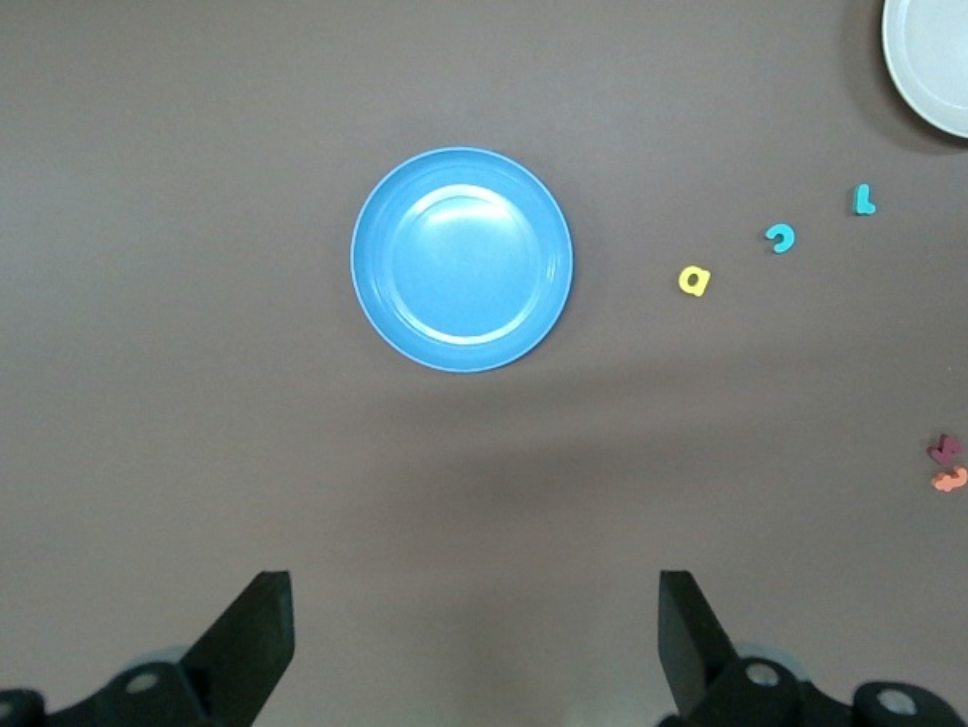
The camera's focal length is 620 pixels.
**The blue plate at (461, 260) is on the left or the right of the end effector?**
left

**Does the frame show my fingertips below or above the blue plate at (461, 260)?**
below

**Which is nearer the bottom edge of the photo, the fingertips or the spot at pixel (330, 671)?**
the spot at pixel (330, 671)

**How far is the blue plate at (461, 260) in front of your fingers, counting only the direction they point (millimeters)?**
411

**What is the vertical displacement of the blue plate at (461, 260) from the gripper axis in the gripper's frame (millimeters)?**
up by 108

